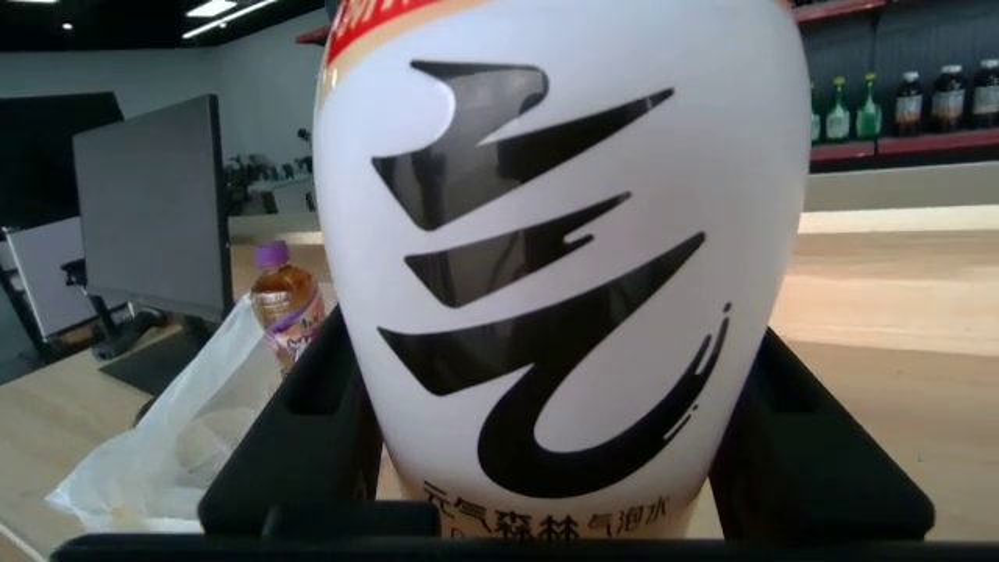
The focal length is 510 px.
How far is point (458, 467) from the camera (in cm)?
7.6
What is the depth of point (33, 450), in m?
0.659
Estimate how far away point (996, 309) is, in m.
0.454
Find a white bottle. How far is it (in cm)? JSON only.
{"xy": [559, 181], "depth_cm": 5.5}
